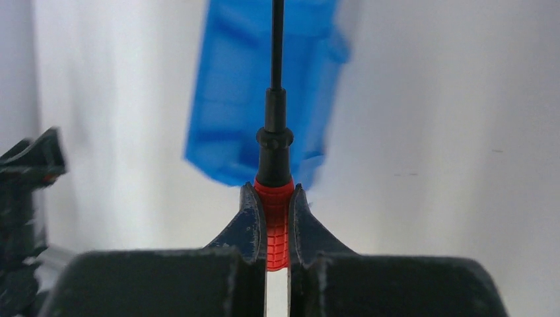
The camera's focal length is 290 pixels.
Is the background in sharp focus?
No, it's blurry.
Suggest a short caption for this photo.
Gripper holding a red and black tool
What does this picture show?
A dark gripper holds a red and black object with a thin dark shaft, above a pale surface with a blurry blue container on it.
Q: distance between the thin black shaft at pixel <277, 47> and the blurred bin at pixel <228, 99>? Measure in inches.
11.9
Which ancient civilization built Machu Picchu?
The Inca
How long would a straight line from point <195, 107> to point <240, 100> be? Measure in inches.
3.4
